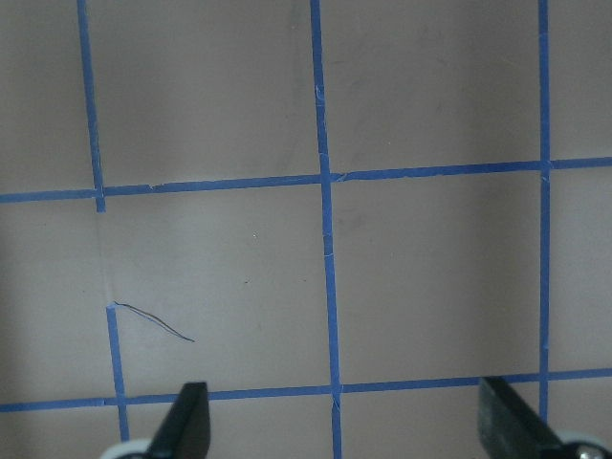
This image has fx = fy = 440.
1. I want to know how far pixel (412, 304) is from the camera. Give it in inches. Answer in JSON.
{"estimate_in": 19.6}
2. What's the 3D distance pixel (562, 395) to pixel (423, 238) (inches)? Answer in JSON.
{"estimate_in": 9.7}
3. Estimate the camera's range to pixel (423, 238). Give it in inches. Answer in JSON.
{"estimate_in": 19.3}
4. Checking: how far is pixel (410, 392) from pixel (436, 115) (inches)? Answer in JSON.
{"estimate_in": 12.3}
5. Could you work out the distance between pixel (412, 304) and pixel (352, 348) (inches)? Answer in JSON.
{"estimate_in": 3.3}
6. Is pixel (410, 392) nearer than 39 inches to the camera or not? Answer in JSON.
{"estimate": true}
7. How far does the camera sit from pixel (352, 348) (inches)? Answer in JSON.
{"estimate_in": 19.8}
